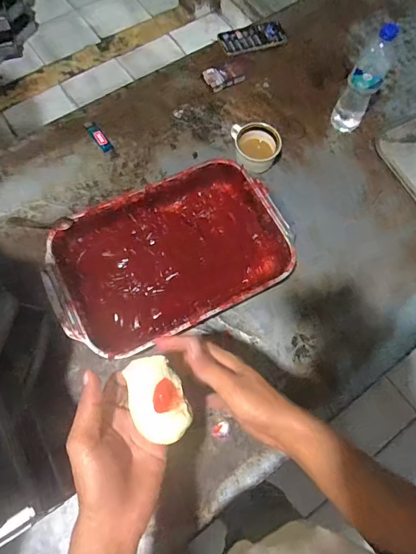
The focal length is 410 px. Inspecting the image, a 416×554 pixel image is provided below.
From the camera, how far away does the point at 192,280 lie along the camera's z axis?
0.73 m

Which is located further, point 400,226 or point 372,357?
point 400,226

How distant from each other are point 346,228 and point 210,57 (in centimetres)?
50.2

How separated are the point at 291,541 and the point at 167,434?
15.5cm

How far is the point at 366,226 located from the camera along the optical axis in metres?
0.83

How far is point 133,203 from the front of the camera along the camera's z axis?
29.12 inches

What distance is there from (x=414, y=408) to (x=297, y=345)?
96.1cm

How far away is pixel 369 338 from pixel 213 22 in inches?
75.55

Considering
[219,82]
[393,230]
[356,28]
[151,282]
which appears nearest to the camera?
[151,282]

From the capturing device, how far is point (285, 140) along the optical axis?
89.5 cm

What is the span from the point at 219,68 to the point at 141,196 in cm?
40.3

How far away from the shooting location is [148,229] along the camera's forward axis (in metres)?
0.73

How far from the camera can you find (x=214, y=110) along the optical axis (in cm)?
91.1

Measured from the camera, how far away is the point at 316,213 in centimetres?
84.5

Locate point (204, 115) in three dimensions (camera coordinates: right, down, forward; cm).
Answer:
(-0.9, -36.3, 90.8)

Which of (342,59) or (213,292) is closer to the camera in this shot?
(213,292)

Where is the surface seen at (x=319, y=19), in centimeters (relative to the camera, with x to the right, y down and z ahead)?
(27.8, -64.5, 101.6)

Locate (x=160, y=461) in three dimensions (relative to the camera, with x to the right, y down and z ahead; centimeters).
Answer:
(-4.6, 17.9, 39.4)

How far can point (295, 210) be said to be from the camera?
2.739ft

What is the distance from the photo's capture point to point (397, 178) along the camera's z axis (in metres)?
0.87

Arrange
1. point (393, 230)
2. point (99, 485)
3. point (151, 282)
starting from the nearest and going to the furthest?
point (99, 485), point (151, 282), point (393, 230)

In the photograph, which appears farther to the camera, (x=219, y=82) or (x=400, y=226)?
(x=219, y=82)

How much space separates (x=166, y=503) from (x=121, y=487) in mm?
328
